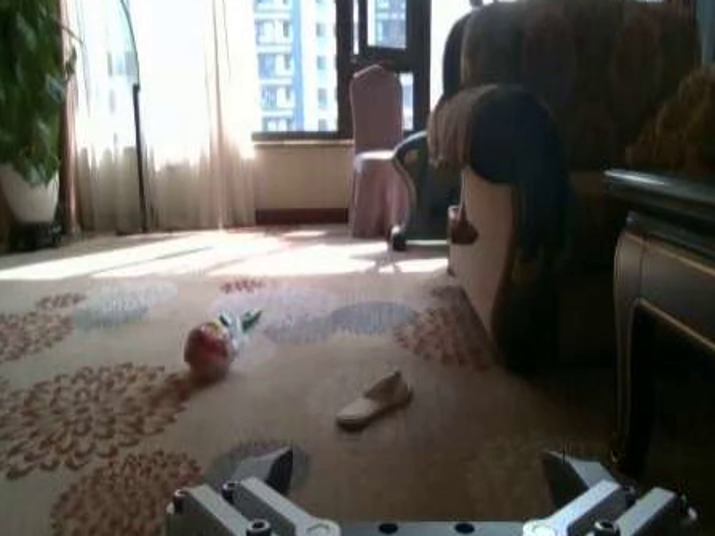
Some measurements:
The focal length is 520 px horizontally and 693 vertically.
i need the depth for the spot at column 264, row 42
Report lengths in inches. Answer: Estimated at 161.4 inches.
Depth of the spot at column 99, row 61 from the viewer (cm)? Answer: The depth is 391.4 centimeters.
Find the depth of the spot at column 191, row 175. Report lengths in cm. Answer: Around 400.2 centimeters.
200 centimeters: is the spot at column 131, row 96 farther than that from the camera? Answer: Yes.
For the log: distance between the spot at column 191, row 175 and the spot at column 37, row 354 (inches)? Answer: About 89.6 inches apart.
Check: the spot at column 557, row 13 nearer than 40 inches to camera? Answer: No.
